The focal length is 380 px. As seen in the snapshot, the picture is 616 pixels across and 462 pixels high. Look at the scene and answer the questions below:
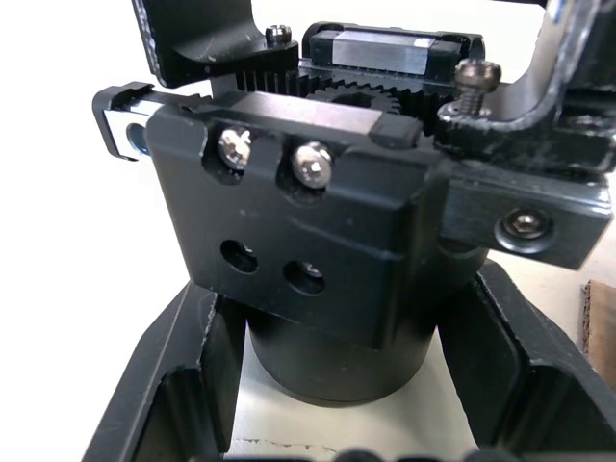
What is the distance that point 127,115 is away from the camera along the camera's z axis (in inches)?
2.52

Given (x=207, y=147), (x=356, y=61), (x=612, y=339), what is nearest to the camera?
(x=207, y=147)

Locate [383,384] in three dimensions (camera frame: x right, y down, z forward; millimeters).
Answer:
(16, 34, 82)

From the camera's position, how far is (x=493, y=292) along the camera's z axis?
0.218 ft

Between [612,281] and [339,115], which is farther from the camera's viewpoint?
[612,281]

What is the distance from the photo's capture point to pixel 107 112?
0.214 feet

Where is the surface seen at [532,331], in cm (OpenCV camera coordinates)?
(3.6, 1.6, 6.0)

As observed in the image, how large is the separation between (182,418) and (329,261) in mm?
35

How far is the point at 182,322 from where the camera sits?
0.210 ft

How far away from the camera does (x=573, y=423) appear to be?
55 mm

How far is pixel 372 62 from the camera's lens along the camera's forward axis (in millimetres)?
72

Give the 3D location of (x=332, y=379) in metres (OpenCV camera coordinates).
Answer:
(0.005, 0.032, 0.081)

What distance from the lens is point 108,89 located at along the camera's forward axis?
66mm

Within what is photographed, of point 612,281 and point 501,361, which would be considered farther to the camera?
point 612,281

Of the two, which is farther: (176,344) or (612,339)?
(612,339)

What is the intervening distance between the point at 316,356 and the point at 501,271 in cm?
4.0

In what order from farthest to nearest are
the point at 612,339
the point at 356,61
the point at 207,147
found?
the point at 612,339 → the point at 356,61 → the point at 207,147

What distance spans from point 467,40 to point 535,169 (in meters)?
0.032

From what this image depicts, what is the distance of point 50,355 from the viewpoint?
3.77 inches

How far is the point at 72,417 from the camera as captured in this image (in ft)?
0.284

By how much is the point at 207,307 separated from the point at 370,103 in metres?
0.047

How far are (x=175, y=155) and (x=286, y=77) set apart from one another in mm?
30
